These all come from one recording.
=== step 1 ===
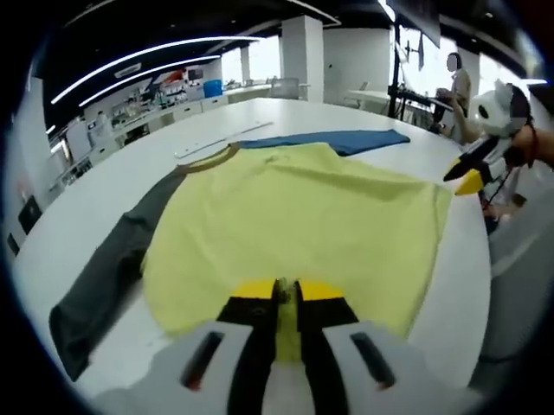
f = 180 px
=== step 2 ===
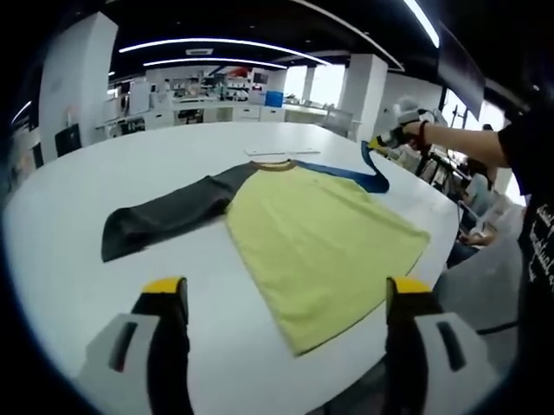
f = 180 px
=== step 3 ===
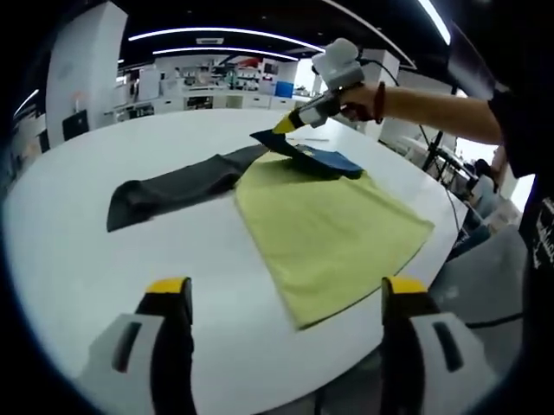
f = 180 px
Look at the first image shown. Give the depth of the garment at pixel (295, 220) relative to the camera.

I'd say 7.5 inches.

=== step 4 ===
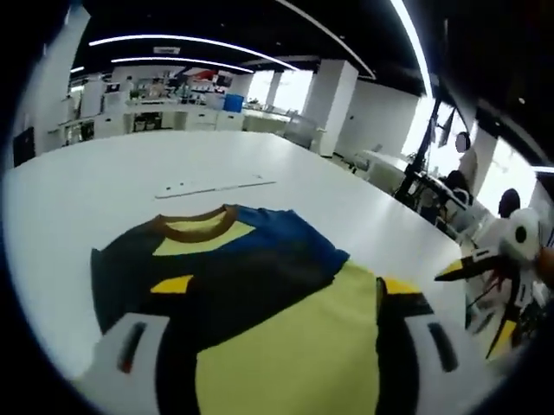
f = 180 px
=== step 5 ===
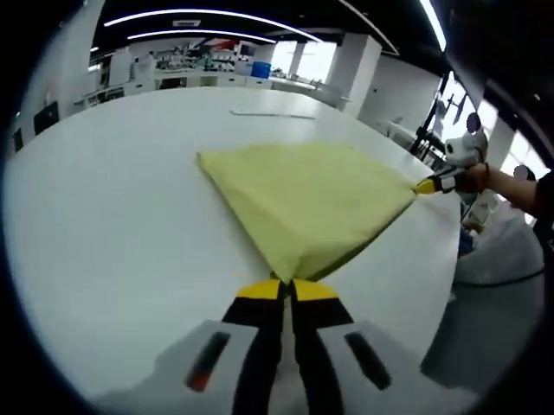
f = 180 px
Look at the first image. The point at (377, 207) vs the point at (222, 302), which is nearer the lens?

I'd say the point at (222, 302).

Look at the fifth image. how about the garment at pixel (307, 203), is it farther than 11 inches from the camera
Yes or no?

No

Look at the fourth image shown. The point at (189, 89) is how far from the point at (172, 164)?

They're about 233.0 inches apart.

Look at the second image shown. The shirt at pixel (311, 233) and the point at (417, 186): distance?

My estimate is 23.9 inches.

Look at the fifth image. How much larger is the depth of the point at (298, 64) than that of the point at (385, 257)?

by 195.3 inches

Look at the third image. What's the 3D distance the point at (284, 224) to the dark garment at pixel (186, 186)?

approx 7.2 inches

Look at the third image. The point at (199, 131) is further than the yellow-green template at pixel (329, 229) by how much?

Around 11.2 inches deeper.

